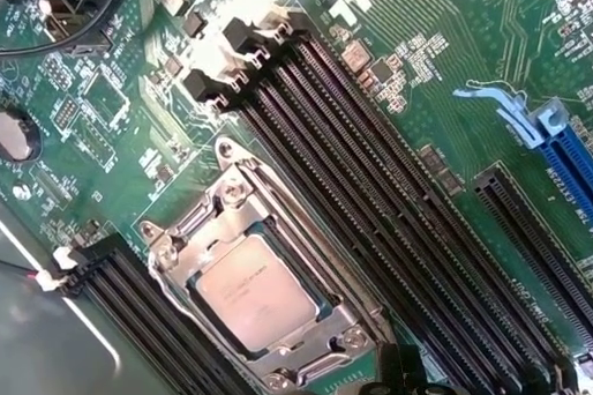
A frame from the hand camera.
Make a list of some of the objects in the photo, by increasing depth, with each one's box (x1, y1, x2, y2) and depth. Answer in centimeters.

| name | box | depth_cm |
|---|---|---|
| square black chip | [369, 60, 393, 83] | 13.3 |
| black PCIe slot | [276, 62, 533, 381] | 14.2 |
| black PCIe slot | [299, 42, 575, 386] | 14.5 |
| black memory slot | [258, 82, 510, 387] | 14.6 |
| silver CPU processor | [140, 136, 391, 394] | 16.7 |
| metal CPU socket | [195, 234, 320, 352] | 17.2 |

